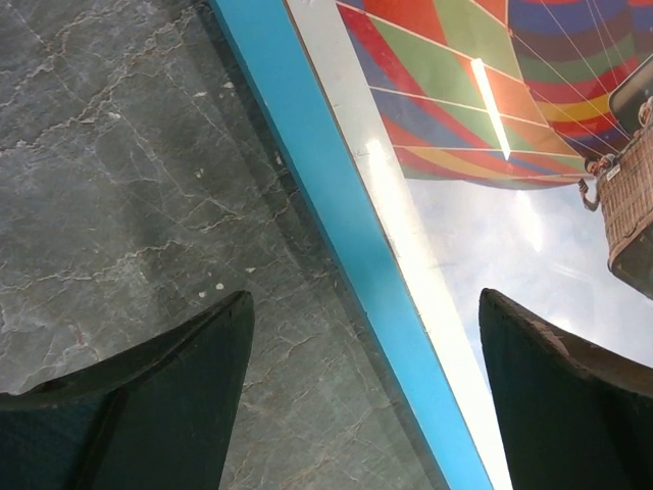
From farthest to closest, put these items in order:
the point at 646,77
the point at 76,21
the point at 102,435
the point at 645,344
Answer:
the point at 645,344 > the point at 646,77 > the point at 76,21 > the point at 102,435

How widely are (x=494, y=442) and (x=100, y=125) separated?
225 millimetres

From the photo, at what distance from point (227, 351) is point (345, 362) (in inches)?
3.56

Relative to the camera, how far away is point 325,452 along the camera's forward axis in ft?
0.681

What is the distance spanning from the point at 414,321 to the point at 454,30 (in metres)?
0.120

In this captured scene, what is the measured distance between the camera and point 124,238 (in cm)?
17.0

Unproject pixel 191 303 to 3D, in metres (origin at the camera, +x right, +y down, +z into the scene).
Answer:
(-0.053, 0.023, 0.181)

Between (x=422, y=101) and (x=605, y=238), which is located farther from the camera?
(x=605, y=238)

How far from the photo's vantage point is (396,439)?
0.708ft

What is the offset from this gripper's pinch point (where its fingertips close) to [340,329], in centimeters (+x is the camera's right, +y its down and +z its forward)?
(-0.7, 1.9, 4.9)

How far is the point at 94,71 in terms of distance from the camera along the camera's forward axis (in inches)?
6.23

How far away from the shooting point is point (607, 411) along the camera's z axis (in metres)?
0.064

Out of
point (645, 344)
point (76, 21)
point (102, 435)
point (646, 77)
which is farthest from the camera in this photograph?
point (645, 344)

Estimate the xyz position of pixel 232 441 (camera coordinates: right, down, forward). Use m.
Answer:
(-0.041, 0.086, 0.196)

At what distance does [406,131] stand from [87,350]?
0.489ft

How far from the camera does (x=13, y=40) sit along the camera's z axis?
0.152 meters

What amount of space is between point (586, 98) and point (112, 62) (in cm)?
19.5

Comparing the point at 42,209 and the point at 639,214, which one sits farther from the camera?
the point at 639,214

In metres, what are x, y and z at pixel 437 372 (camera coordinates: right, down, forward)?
(0.050, 0.058, 0.195)

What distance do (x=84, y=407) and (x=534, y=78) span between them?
7.75 inches

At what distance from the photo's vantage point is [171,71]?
0.163 metres

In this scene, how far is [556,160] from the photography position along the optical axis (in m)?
0.194

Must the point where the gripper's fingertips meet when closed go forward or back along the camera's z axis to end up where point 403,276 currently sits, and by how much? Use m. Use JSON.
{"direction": "forward", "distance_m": 0.037}

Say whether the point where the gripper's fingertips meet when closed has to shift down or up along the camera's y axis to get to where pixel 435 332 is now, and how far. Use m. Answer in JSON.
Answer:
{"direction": "down", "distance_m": 0.020}

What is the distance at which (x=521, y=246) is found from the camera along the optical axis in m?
0.198

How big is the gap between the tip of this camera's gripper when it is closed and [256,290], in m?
0.056

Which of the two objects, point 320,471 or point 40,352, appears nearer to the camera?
point 40,352
